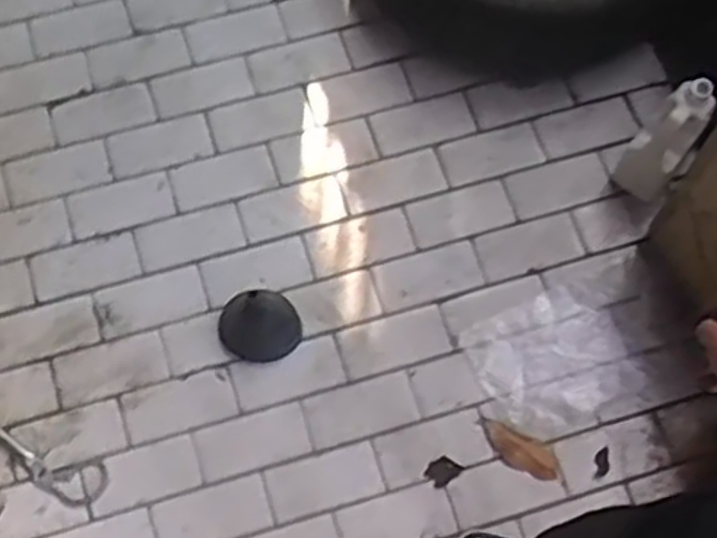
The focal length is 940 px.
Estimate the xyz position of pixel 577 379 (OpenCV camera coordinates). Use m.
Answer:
(0.411, 0.208, 1.750)

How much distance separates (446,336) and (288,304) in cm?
30.3

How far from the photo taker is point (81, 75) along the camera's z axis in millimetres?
1951

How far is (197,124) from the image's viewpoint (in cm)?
194.5

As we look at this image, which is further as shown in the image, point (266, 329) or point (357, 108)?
point (357, 108)

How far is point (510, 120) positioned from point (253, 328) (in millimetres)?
731

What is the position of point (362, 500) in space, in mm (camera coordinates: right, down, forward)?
(8, 410, 1636)

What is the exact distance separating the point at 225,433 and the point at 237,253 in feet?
1.120

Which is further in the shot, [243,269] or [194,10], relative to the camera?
[194,10]

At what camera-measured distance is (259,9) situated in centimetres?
204.4

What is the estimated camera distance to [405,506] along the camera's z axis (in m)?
1.631

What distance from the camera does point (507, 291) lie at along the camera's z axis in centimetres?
181.2

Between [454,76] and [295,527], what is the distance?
1035 mm

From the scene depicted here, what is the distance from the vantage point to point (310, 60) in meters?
1.977

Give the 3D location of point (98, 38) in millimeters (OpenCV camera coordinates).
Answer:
(-536, -471, 1980)

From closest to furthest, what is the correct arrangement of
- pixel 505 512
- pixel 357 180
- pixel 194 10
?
pixel 505 512
pixel 357 180
pixel 194 10

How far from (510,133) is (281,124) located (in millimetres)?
474

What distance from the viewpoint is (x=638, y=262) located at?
181.7cm

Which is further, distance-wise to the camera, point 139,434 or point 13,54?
point 13,54

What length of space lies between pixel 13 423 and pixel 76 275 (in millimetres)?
309

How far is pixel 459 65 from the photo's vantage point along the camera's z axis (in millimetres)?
2071

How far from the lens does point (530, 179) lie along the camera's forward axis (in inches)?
74.72

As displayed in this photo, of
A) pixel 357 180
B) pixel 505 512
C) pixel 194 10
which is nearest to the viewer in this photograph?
pixel 505 512
